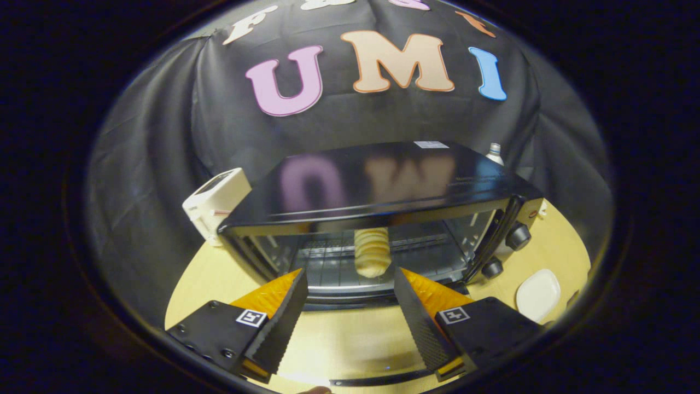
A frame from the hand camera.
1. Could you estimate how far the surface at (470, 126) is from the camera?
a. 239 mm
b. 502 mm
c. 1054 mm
b
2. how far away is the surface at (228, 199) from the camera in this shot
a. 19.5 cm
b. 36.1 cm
b
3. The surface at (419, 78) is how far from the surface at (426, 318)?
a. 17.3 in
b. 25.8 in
b
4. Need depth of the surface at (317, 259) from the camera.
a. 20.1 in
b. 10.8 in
b
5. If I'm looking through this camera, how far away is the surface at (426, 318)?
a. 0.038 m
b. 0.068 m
b
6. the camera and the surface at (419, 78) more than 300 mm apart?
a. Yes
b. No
a
